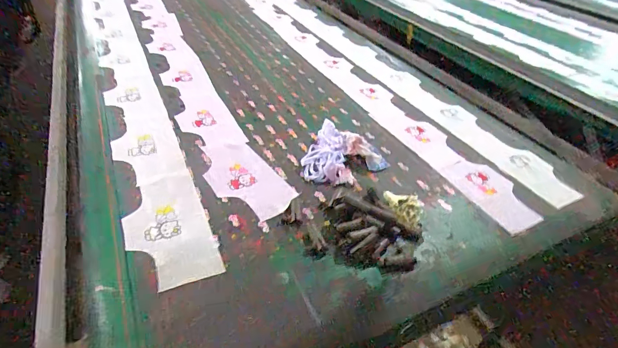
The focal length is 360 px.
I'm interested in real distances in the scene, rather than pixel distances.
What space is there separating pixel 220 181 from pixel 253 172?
3.10 inches

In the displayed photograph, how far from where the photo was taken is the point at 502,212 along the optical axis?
86.1 cm

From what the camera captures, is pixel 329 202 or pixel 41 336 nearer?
pixel 41 336

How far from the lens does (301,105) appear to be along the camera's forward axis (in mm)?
1230

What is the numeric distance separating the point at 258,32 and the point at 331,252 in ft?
4.155

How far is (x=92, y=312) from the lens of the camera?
1.898ft

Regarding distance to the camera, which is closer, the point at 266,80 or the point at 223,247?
the point at 223,247

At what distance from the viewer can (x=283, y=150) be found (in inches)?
37.35

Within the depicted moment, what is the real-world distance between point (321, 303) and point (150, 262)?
12.73 inches

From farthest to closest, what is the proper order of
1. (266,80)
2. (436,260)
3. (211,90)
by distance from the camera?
(266,80), (211,90), (436,260)

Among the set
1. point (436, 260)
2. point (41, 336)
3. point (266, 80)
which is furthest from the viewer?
point (266, 80)

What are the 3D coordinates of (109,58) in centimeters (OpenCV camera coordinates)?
(-74.0, -43.0, 131.7)

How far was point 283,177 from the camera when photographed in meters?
0.853

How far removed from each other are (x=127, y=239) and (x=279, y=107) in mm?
639

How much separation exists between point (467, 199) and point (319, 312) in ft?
1.536

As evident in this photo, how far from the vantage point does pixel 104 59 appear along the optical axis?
1.311 m

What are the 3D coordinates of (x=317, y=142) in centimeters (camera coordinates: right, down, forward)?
(2.3, -8.3, 94.1)

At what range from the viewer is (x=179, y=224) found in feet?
2.354

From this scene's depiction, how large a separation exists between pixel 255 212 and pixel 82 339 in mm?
361

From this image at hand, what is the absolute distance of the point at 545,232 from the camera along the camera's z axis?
32.05 inches

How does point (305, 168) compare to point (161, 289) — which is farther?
point (305, 168)

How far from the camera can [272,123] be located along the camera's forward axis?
3.424ft

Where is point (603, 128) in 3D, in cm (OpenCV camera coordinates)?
(108.3, -16.7, 130.4)
